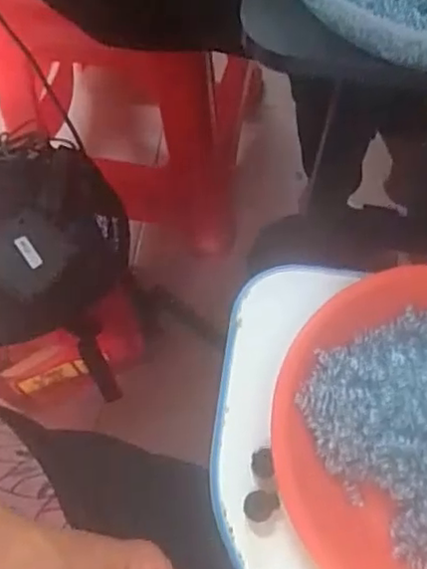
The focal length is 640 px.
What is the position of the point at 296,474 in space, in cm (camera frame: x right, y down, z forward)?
(4.7, 10.6, 36.7)

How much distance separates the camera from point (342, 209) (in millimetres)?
990

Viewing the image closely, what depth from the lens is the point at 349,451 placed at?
35.0 cm

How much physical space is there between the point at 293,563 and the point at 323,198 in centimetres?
70.4

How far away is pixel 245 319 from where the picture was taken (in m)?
0.400

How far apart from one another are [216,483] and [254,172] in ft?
3.173

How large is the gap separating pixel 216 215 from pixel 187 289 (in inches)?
6.04

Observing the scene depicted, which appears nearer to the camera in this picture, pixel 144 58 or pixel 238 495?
pixel 238 495

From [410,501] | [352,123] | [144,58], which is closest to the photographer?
[410,501]

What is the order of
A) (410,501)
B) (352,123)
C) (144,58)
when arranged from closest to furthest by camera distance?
(410,501) < (352,123) < (144,58)

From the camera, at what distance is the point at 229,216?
3.439 ft

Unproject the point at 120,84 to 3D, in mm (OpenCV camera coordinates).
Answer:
(-175, -385, 1227)

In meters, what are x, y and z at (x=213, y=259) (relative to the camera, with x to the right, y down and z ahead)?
(0.002, -0.044, 1.095)

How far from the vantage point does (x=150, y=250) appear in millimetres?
1089

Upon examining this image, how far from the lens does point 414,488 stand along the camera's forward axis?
0.343m

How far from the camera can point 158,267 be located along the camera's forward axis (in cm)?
110.3

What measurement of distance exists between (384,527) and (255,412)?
94mm

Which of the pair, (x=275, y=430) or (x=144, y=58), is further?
(x=144, y=58)

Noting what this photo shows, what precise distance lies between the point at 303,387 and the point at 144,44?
0.473 m

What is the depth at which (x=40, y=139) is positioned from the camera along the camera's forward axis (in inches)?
30.30

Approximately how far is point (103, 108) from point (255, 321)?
976 millimetres

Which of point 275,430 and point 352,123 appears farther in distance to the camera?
point 352,123

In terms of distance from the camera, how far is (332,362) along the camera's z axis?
1.192 feet
